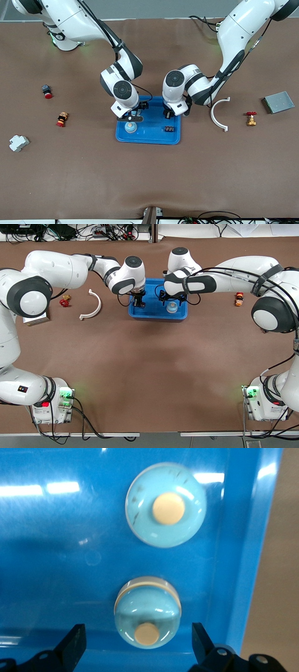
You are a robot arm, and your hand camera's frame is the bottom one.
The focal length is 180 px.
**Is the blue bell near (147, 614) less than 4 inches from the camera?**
No.

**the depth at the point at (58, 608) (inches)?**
7.2 inches.

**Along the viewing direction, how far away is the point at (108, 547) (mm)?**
164 millimetres.

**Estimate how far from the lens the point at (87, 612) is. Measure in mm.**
185 millimetres.

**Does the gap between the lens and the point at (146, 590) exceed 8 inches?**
No.

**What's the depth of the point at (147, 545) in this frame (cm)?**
16.2 centimetres.

